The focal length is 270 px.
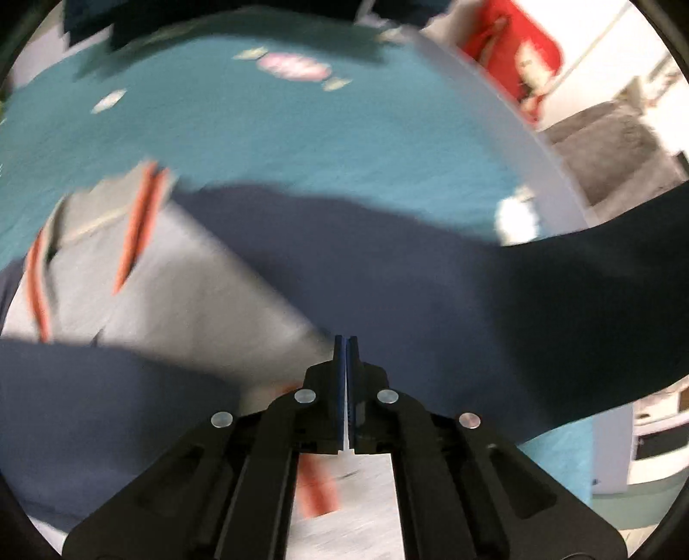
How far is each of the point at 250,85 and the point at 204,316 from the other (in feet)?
0.917

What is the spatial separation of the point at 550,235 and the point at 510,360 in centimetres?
21.5

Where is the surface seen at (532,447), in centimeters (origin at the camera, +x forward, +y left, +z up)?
(18.2, -19.9, -17.8)

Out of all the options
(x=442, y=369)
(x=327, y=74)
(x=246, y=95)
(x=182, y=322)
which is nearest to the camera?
(x=182, y=322)

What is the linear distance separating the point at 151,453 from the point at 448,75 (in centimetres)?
65.1

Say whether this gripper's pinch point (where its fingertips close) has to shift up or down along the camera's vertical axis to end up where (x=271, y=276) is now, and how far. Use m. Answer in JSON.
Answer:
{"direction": "up", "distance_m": 0.036}

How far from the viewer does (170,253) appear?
147mm

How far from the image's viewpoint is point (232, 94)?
0.230 metres

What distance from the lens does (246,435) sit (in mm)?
65

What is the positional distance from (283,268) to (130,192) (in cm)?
14.4

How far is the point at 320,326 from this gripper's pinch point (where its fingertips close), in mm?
36

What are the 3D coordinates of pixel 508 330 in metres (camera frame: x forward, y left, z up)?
(0.200, -0.146, -0.046)

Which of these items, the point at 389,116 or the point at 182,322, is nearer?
the point at 182,322

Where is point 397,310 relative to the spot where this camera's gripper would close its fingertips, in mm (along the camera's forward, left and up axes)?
(48, -36, 13)

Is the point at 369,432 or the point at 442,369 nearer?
the point at 369,432

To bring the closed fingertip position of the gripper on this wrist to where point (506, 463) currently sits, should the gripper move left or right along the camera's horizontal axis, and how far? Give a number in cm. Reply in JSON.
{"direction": "right", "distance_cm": 4.4}

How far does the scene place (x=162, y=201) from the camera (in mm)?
155

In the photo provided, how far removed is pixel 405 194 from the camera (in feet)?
0.804

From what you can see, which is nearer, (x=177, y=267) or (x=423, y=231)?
(x=177, y=267)

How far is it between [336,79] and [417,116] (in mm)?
126

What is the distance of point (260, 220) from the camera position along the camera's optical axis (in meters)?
0.174

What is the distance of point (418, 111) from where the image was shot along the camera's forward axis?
1.043 ft

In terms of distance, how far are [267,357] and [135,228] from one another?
13.3 cm

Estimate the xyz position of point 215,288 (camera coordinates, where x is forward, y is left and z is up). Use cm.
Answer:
(15.2, 8.1, -0.6)

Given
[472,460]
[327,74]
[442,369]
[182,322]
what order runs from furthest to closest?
1. [327,74]
2. [442,369]
3. [182,322]
4. [472,460]

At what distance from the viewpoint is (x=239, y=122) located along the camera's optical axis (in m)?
0.217

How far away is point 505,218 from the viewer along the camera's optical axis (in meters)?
0.286
